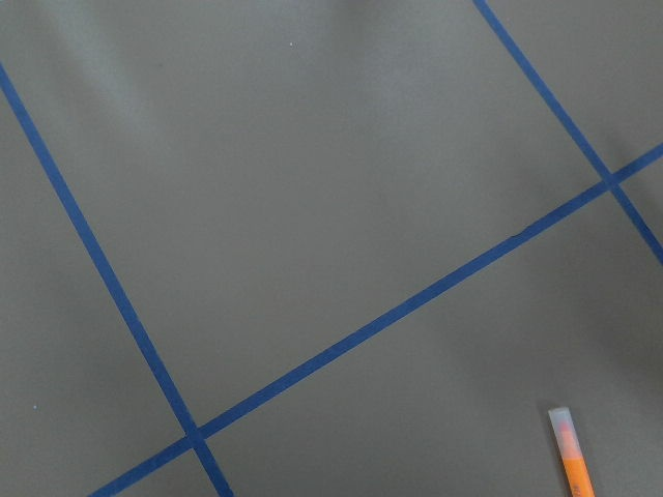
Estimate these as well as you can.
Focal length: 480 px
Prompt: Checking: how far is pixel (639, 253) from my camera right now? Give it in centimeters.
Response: Depth: 40.6 centimeters.

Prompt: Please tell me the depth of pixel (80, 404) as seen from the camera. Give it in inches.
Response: Looks like 14.5 inches.

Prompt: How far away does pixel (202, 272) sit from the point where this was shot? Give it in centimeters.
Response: Its depth is about 38.8 centimeters.

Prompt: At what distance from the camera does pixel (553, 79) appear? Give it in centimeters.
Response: About 42.9 centimeters from the camera.

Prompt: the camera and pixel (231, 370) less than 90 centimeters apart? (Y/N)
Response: Y.

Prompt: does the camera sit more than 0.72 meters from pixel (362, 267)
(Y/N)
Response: N.

